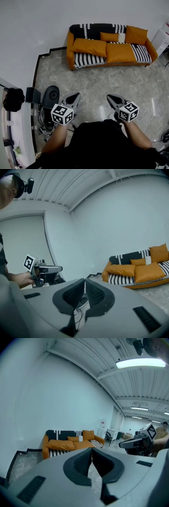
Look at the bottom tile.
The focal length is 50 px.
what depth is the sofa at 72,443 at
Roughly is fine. About 107cm.
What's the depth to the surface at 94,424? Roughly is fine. The surface at 94,424 sits about 212cm away.
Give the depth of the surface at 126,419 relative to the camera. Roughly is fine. About 425cm.
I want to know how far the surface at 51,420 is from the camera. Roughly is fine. Its depth is about 116cm.
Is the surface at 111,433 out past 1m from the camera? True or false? True.
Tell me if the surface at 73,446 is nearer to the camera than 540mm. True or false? False.
